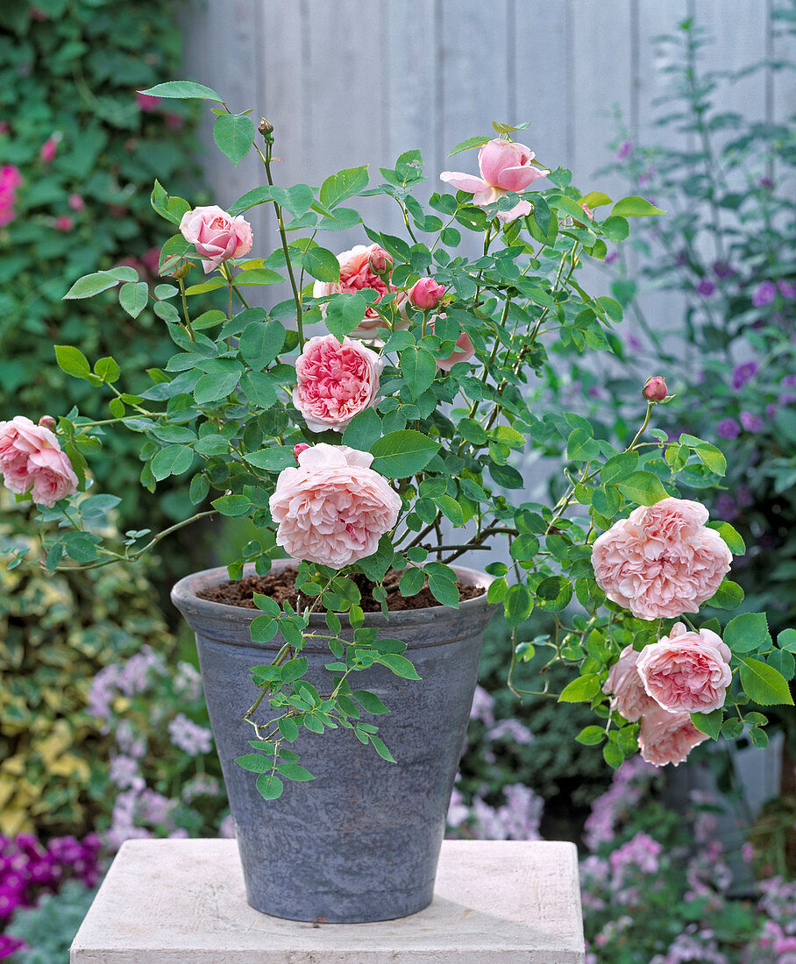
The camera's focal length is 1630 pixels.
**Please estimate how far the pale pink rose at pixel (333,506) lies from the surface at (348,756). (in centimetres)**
About 24.6 cm.

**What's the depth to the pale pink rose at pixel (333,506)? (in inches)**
About 44.6 in.

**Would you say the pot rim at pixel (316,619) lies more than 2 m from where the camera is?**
No.

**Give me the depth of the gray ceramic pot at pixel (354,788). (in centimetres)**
About 128.4 cm.

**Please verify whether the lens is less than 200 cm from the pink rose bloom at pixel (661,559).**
Yes.

